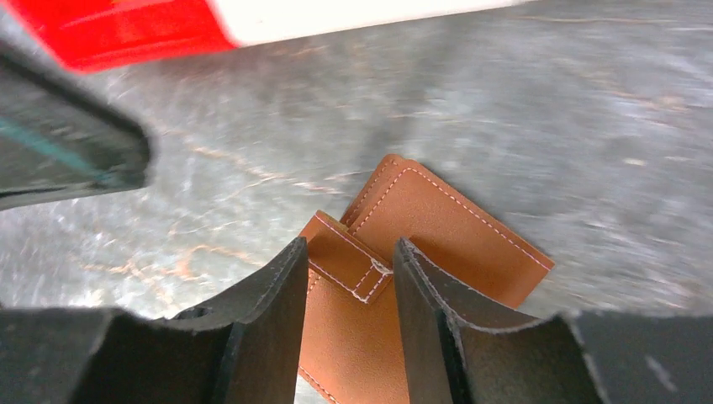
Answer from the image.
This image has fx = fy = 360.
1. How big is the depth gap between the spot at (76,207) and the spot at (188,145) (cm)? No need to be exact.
Looks like 4 centimetres.
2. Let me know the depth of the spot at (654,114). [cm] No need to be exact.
13 centimetres, roughly.
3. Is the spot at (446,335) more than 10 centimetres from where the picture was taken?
No.
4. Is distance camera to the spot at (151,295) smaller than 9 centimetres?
No.
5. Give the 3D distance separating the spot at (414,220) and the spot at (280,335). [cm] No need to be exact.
The distance is about 8 centimetres.
